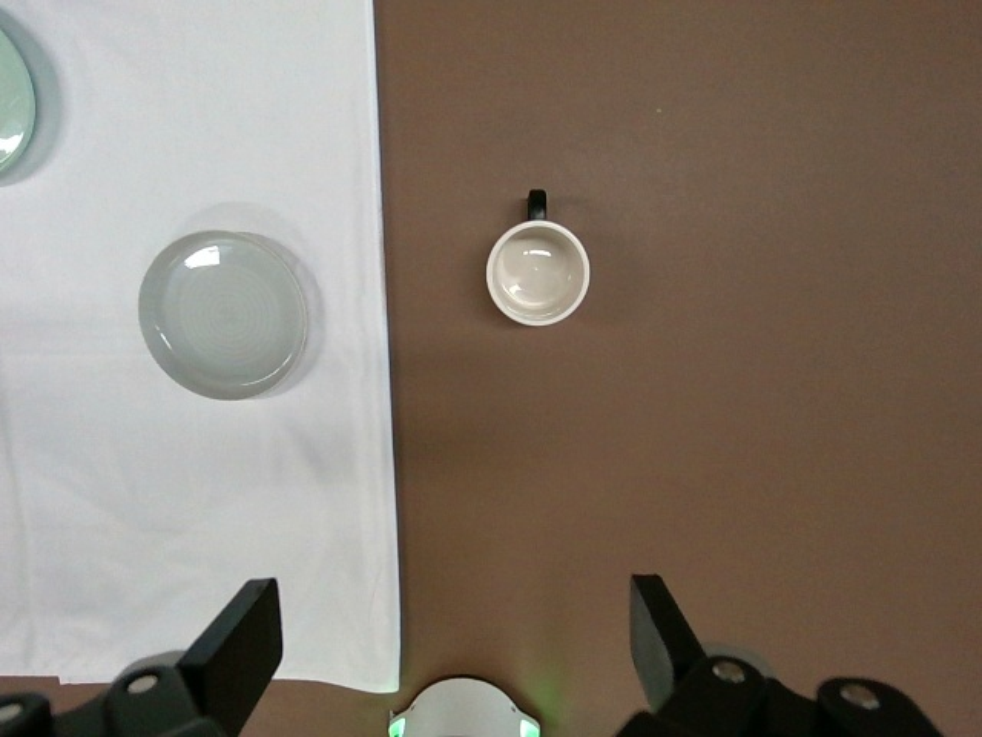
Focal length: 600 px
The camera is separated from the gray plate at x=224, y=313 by 0.650 meters.
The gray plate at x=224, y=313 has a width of 0.184 meters.
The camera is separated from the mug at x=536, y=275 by 0.628 meters.
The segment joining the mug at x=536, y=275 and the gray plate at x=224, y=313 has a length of 0.344 meters.
